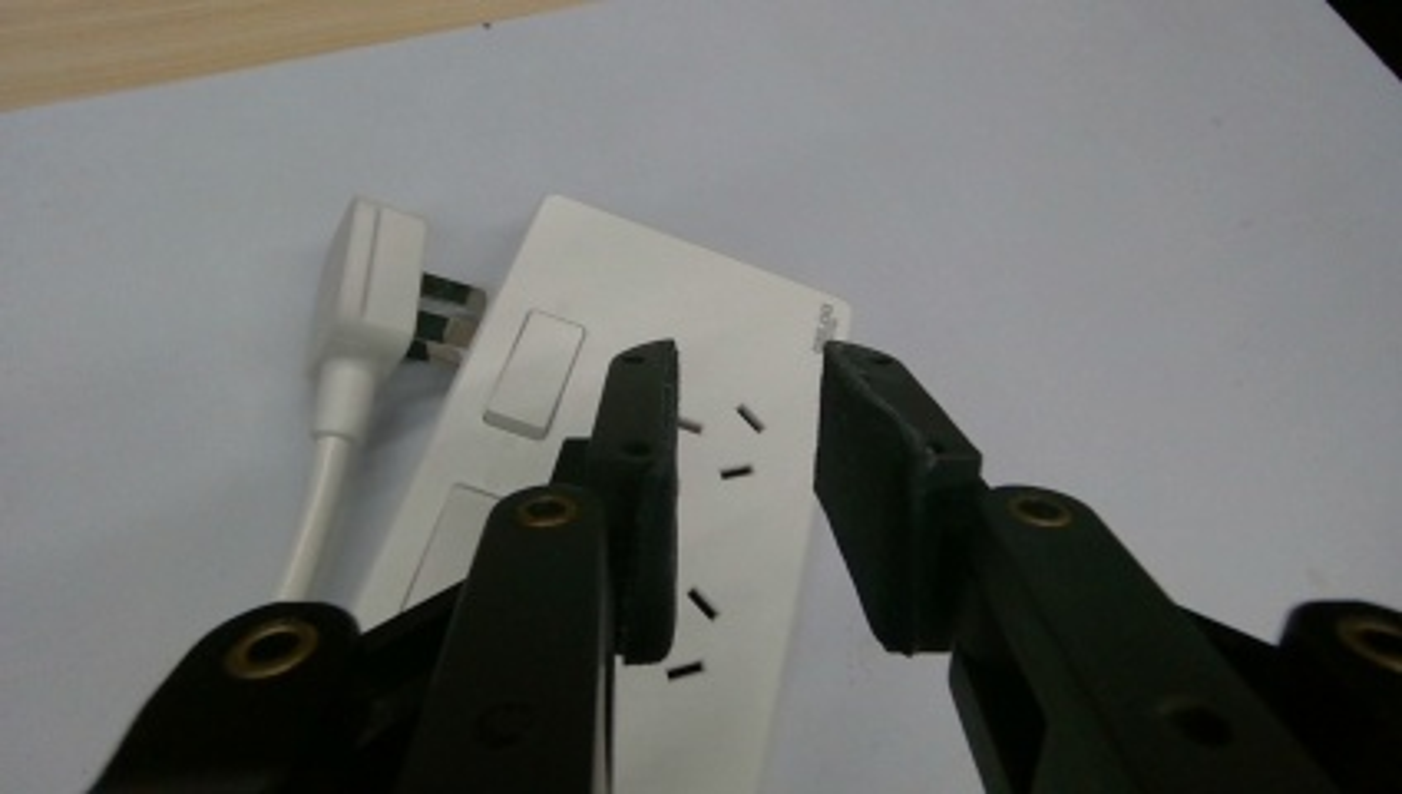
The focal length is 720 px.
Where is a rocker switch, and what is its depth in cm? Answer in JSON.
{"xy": [537, 368], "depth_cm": 16.2}
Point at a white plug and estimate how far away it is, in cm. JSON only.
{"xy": [365, 279], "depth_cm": 15.2}
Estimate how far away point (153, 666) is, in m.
0.146
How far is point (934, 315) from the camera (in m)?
0.222
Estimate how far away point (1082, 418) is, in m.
0.220
